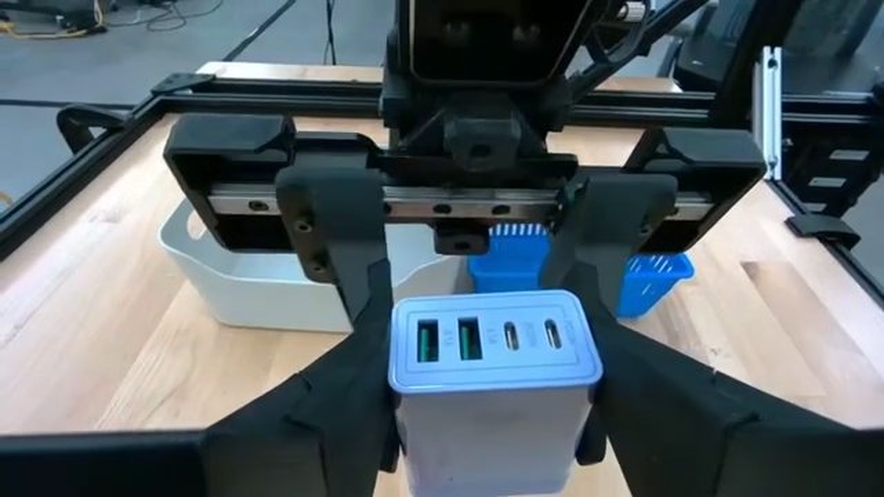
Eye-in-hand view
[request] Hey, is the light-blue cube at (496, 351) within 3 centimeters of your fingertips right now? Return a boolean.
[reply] true
